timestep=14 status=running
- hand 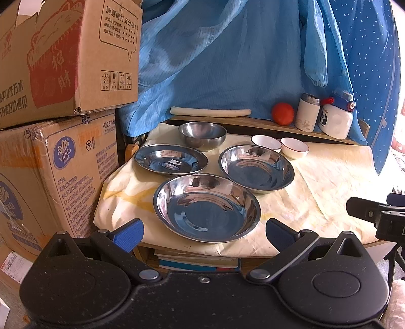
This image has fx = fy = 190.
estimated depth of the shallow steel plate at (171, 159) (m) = 0.41
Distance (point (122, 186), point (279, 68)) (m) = 0.48
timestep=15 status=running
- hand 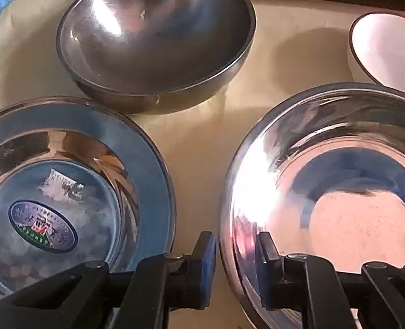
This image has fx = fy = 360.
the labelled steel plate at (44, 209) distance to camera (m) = 0.19
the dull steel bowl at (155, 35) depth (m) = 0.23
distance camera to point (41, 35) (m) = 0.24
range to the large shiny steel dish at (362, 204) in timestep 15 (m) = 0.18
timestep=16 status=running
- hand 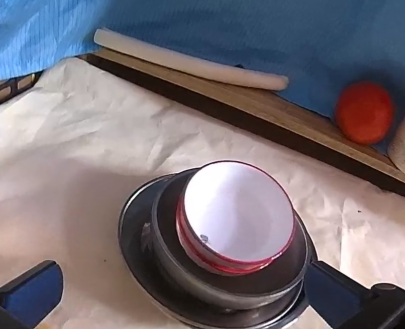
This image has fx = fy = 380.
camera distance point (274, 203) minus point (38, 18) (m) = -0.07
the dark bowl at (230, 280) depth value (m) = 0.23
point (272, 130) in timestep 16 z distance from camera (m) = 0.43
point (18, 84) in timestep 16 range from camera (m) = 0.40
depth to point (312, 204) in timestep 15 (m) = 0.18
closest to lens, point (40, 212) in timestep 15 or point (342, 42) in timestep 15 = point (40, 212) in timestep 15
